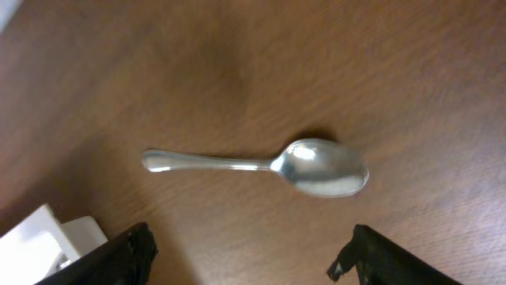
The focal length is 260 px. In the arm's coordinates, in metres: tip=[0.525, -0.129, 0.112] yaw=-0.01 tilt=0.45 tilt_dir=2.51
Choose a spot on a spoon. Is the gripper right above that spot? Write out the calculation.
Spoon: pixel (317, 165)
Going straight down, the gripper lands at: (302, 166)
Gap right in the image ≈ 0.011 m
Gap up in the image ≈ 0.001 m
Image right, in the arm's axes = (cos(yaw), sin(yaw)) = (cos(-0.01), sin(-0.01)) = (1.000, -0.010)
Image up, in the arm's axes = (-sin(yaw), cos(yaw)) = (0.010, 1.000)
Move = gap right × image right + gap up × image up = 0.011 × (1.000, -0.010) + 0.001 × (0.010, 1.000) = (0.011, 0.001) m
Target = tip + move = (0.525, -0.129) + (0.011, 0.001) = (0.536, -0.128) m
Distance to move = √(0.011² + 0.001²) = 0.011 m
Lined up (within 0.02 m)? 0.011 < 0.02, so yes
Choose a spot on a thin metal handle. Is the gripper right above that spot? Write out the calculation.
Thin metal handle: pixel (160, 161)
Going straight down, the gripper lands at: (302, 166)
Gap right in the image ≈ -0.130 m
Gap up in the image ≈ -0.008 m
Image right, in the arm's axes = (cos(yaw), sin(yaw)) = (cos(-0.01), sin(-0.01)) = (1.000, -0.010)
Image up, in the arm's axes = (-sin(yaw), cos(yaw)) = (0.010, 1.000)
Move = gap right × image right + gap up × image up = -0.130 × (1.000, -0.010) + (-0.008) × (0.010, 1.000) = (-0.130, -0.007) m
Target = tip + move = (0.525, -0.129) + (-0.130, -0.007) = (0.395, -0.136) m
Distance to move = √((-0.130)² + (-0.007)²) = 0.130 m
Lined up (within 0.02 m)? 0.130 ≥ 0.02, so no
